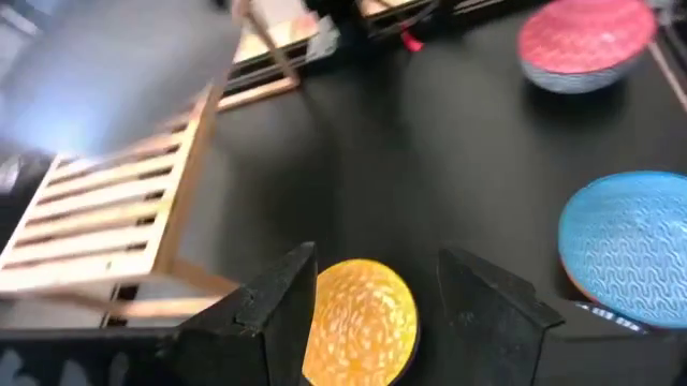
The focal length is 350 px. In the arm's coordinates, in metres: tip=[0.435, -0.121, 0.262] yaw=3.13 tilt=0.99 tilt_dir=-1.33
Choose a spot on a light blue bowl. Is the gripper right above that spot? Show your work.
Light blue bowl: at (624, 218)
Where the gripper would land: (462, 368)
Gap right in the image ≈ 0.152 m
Gap up in the image ≈ 0.097 m
Image right, in the arm's axes = (cos(yaw), sin(yaw)) = (cos(3.13), sin(3.13)) = (-1.000, 0.012)
Image up, in the arm's axes = (-sin(yaw), cos(yaw)) = (-0.012, -1.000)
Move = gap right · image right + gap up · image up = 0.152 · (-1.000, 0.012) + 0.097 · (-0.012, -1.000) = (-0.153, -0.095) m
Goal = tip + move = (0.435, -0.121) + (-0.153, -0.095) = (0.282, -0.216) m
Distance to move = √((-0.153)² + (-0.095)²) = 0.180 m
Lined up (within 0.02 m)? 0.180 ≥ 0.02, so no
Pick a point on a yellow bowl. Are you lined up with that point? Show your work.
Yellow bowl: at (363, 330)
Where the gripper would land: (462, 368)
Gap right in the image ≈ -0.089 m
Gap up in the image ≈ 0.038 m
Image right, in the arm's axes = (cos(yaw), sin(yaw)) = (cos(3.13), sin(3.13)) = (-1.000, 0.012)
Image up, in the arm's axes = (-sin(yaw), cos(yaw)) = (-0.012, -1.000)
Move = gap right · image right + gap up · image up = -0.089 · (-1.000, 0.012) + 0.038 · (-0.012, -1.000) = (0.089, -0.039) m
Goal = tip + move = (0.435, -0.121) + (0.089, -0.039) = (0.524, -0.160) m
Distance to move = √(0.089² + (-0.039)²) = 0.097 m
Lined up (within 0.02 m)? 0.097 ≥ 0.02, so no
